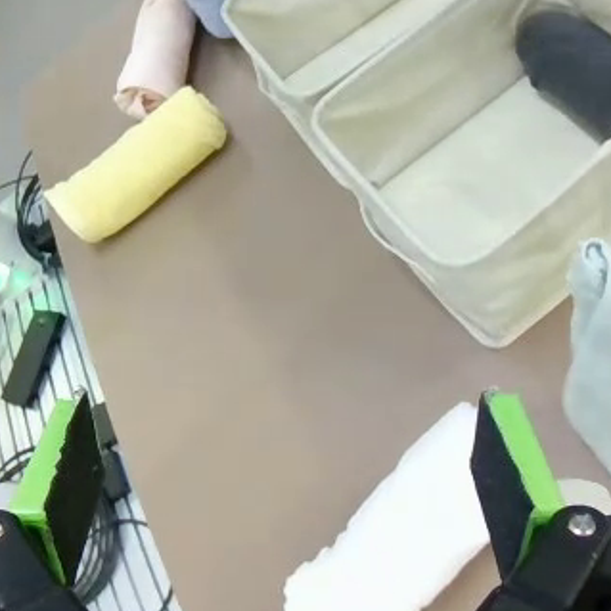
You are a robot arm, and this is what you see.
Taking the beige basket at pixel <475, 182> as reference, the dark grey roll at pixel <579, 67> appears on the right side in the photo.
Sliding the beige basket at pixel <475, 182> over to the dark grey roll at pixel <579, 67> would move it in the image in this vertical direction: up.
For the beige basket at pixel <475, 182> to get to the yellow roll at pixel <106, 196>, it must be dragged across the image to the left.
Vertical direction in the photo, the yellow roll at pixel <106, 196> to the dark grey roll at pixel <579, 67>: up.
